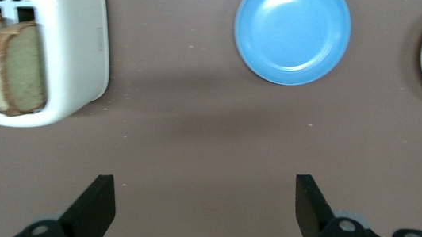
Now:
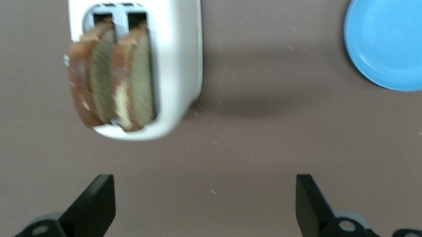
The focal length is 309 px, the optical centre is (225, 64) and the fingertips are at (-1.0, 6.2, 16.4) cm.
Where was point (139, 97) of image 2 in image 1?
[19, 83]
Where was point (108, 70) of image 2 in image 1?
out of view
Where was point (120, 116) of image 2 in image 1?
out of view
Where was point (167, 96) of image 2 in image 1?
[56, 85]
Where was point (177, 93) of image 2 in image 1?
[67, 82]
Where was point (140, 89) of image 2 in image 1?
[21, 75]
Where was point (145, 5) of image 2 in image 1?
[33, 1]
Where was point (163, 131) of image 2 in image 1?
[53, 118]
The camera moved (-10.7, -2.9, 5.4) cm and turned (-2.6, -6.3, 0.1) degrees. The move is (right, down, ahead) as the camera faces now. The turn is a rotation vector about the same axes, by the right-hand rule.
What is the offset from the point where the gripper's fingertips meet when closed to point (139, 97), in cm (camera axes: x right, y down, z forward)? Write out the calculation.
Match in image 1: (19, 83)
Lens distortion: small
Without the rotation = (19, 83) rotated by (2.6, 6.3, -0.1) degrees = (65, 68)
Shift in x = 65 - 139 = -74 px
Pixels from centre = 65 - 225 = -160 px
Depth = (focal length · move right - pixels from centre · move ahead) / shift = (309 · (-10.7) - (-160) · 5.4) / (-74) = (-3306.3 - (-864)) / (-74) = -2442.3 / (-74) = 33.0 cm
Right of the camera = (x - centre x) · depth / focal length = (139 - 225) · 33.0 / 309 = -9.2 cm
Down from the camera = (y - centre y) · depth / focal length = (97 - 64) · 33.0 / 309 = 3.5 cm
From the fingertips = (right, down, depth) - fingertips = (-9.2, 3.5, 33.0) - (-1.0, 6.2, 16.4) = (-8.2, -2.7, 16.6) cm
Would closing now pinch that exact spot? no
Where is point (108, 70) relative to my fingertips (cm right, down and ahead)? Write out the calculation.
Match in image 1: out of view, so can't triangulate
Depth ≈ 34.0 cm
Right of the camera = (x - centre x) · depth / focal length = (108 - 225) · 34.0 / 309 = -12.9 cm
Down from the camera = (y - centre y) · depth / focal length = (70 - 64) · 34.0 / 309 = 0.7 cm
From the fingertips = (right, down, depth) - fingertips = (-12.9, 0.7, 34.0) - (-1.0, 6.2, 16.4) = (-11.9, -5.5, 17.6) cm
Would closing now pinch that exact spot? no
